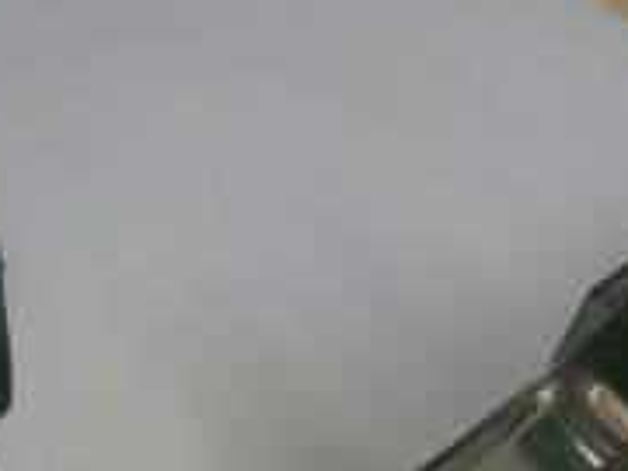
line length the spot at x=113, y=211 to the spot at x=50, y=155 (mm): 50
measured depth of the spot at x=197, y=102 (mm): 378
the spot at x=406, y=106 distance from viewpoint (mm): 374
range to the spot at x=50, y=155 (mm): 360
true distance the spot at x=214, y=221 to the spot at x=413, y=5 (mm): 180
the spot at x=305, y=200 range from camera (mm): 340
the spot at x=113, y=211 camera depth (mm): 339
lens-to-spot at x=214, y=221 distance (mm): 334
